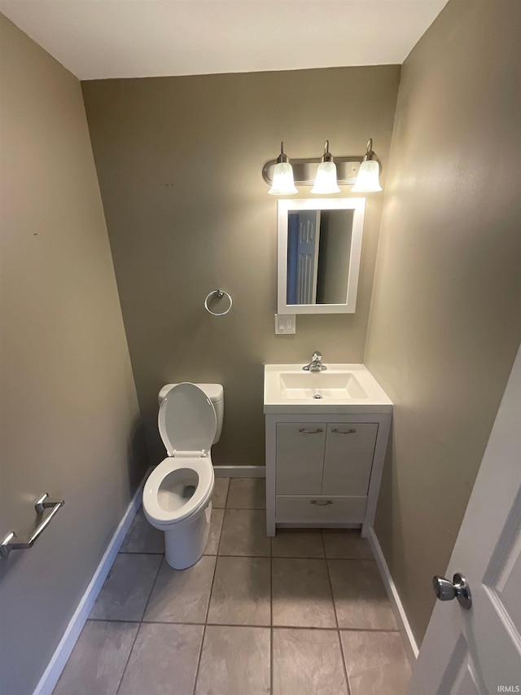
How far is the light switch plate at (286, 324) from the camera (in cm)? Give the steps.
Opposite edges: (285, 314), (285, 335)
Actual size: about 12.1 cm
Size in pixels = 335 - 314 = 21 px
Focal length: about 290 px
Distance from the camera = focal length * actual size / size in pixels = 290 * 12.1 / 21 = 167.1 cm
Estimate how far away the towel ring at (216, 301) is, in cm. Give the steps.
Opposite edges: (203, 303), (233, 303)
Actual size: about 16.7 cm
Size in pixels = 233 - 203 = 30 px
Distance from the camera = focal length * actual size / size in pixels = 290 * 16.7 / 30 = 161.4 cm
